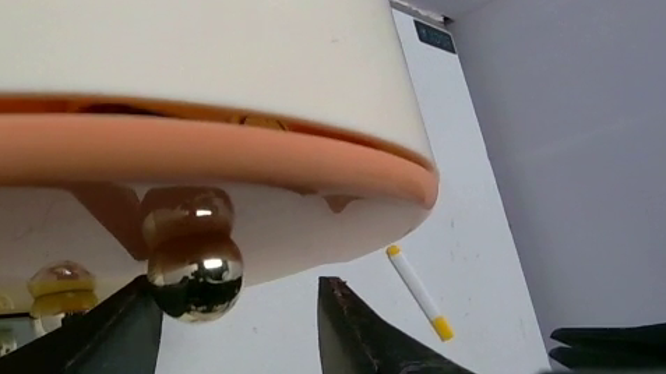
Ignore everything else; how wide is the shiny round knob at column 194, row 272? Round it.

Approx. 0.02 meters

